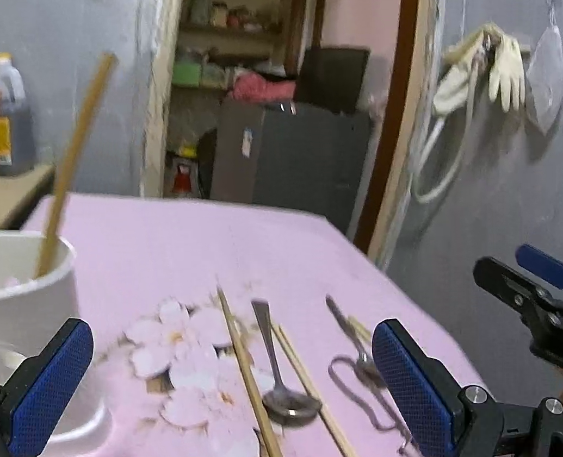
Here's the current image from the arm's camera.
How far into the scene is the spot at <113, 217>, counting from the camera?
42.3 centimetres.

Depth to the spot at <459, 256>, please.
88.9 centimetres.

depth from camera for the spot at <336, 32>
152.6 centimetres.

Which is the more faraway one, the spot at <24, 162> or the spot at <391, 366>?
The spot at <24, 162>.

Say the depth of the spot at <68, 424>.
13.6 centimetres.

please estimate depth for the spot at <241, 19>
173.2 centimetres.

